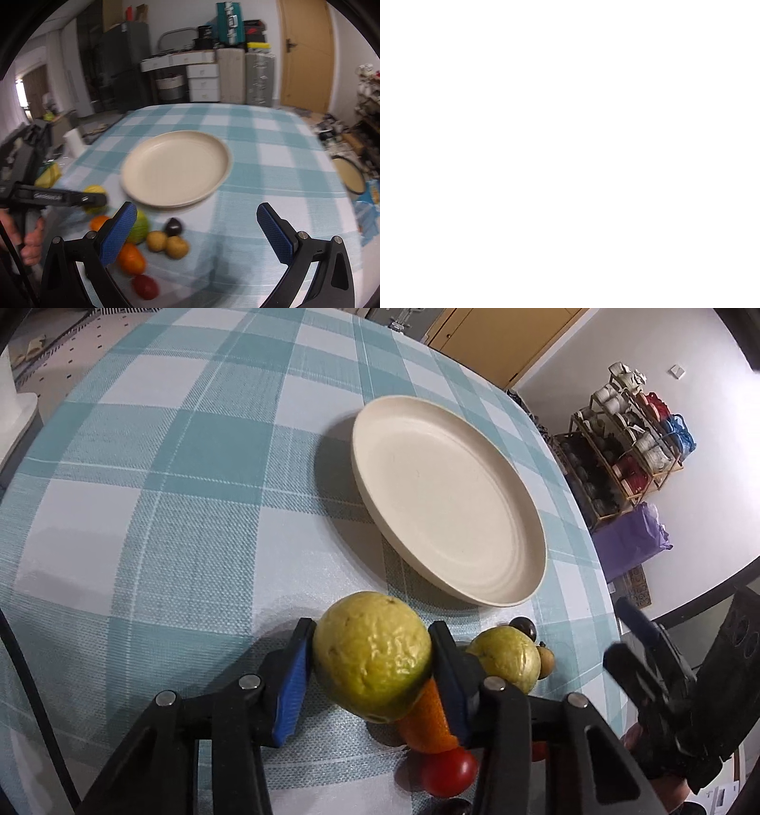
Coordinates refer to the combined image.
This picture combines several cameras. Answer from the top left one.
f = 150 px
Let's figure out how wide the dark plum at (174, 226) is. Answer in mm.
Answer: 23 millimeters
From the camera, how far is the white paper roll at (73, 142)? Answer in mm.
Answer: 481 millimeters
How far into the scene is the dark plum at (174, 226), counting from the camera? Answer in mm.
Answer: 172 millimeters
